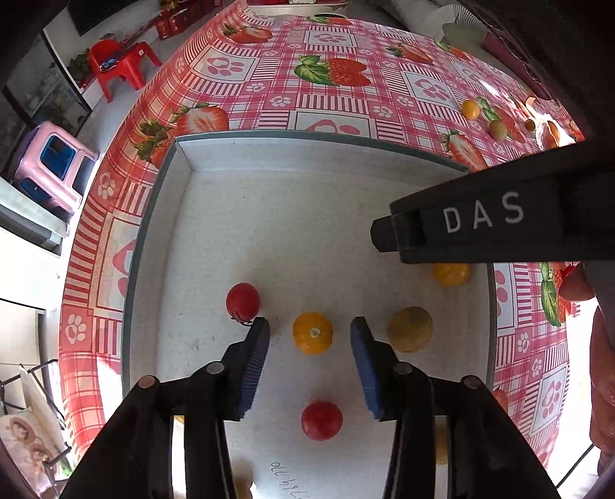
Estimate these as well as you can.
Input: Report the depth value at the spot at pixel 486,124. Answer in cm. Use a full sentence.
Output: Seen from the camera, the spot at pixel 486,124 lies at a depth of 20 centimeters.
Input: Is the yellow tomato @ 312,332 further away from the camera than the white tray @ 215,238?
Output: Nope
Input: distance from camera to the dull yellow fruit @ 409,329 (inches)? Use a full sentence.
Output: The dull yellow fruit @ 409,329 sits 4 inches from the camera.
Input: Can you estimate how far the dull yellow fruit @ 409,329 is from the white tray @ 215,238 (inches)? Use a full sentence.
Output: The segment joining the white tray @ 215,238 and the dull yellow fruit @ 409,329 has a length of 5 inches.
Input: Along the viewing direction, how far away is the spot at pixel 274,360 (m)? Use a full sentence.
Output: In this image, the depth of the spot at pixel 274,360 is roughly 0.12 meters.
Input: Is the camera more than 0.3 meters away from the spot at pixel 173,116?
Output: Nope
